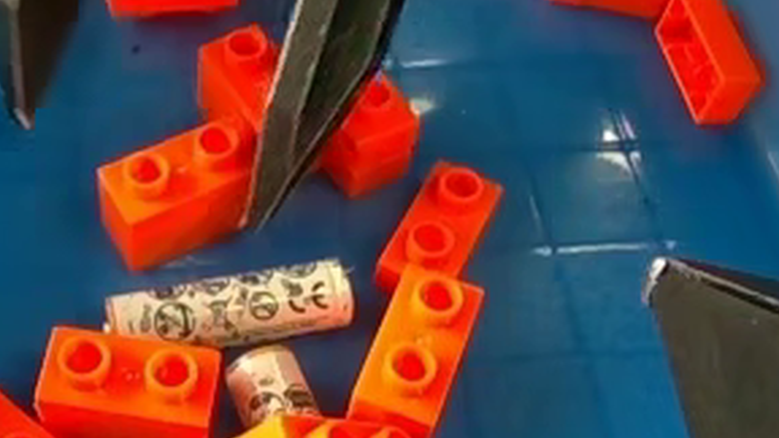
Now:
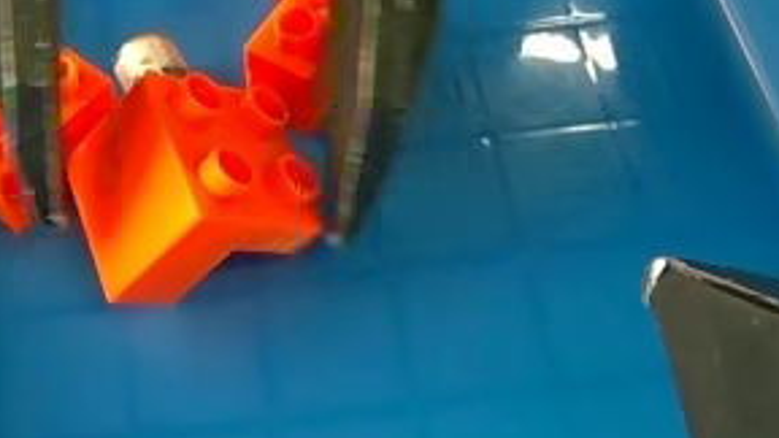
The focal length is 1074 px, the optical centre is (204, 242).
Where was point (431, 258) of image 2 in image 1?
out of view
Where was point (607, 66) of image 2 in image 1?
hidden
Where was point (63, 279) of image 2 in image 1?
out of view
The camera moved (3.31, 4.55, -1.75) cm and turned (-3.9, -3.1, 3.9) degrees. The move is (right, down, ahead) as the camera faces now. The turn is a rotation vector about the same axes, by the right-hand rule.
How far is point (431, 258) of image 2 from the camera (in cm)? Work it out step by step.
In image 1: out of view, so can't triangulate
Depth: about 20.1 cm
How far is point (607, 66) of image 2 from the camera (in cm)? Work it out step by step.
In image 1: hidden, so can't triangulate
Depth: about 22.0 cm
